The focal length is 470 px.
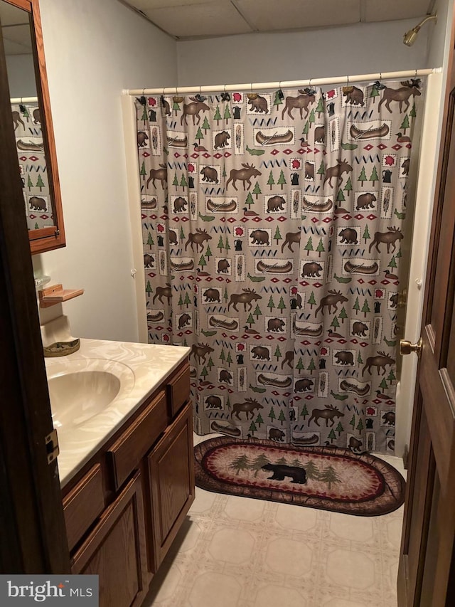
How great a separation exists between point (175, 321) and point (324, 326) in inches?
31.7

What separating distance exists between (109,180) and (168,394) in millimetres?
1123

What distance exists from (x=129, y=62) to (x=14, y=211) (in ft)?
6.29

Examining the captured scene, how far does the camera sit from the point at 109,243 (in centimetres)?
226

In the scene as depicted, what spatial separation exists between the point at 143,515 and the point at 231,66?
2516 mm

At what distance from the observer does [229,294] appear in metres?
2.50

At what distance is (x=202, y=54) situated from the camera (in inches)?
113

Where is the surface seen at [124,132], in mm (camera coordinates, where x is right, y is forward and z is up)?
(-514, 2332, 852)

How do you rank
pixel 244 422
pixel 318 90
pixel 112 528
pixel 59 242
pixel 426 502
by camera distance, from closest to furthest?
1. pixel 426 502
2. pixel 112 528
3. pixel 59 242
4. pixel 318 90
5. pixel 244 422

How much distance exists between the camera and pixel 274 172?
7.52 ft

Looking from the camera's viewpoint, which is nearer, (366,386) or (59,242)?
(59,242)

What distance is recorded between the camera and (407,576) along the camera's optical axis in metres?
1.42

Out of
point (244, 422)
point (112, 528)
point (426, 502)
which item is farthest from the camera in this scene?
point (244, 422)

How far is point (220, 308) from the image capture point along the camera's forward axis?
100.0 inches

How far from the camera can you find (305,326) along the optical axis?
244 centimetres

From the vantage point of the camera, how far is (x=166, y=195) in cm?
244

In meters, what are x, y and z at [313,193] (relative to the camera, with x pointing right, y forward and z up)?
(0.42, 2.26, 0.53)

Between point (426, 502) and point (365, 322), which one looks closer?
point (426, 502)

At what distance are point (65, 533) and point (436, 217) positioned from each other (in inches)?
45.6

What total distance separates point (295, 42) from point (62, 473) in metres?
2.61

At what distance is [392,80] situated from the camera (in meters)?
2.26

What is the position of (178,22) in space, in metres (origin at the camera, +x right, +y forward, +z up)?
(-0.26, 2.53, 1.52)

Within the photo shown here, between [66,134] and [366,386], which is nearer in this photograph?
[66,134]
